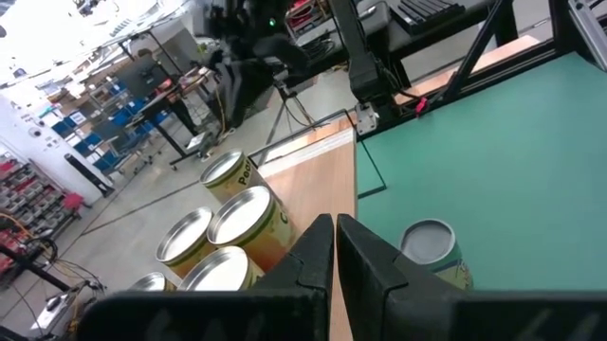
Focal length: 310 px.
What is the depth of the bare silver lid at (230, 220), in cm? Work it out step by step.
True span ≈ 6.6 cm
Endpoints: (209, 237), (269, 192)
Apparent span = √((269 − 209)² + (237 − 192)²) = 75 px
Depth = focal length × true span / apparent span = 310 × 6.6 / 75 = 27.3 cm
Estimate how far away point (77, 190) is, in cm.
522.0
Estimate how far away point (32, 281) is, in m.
3.512
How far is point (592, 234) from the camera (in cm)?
34.0
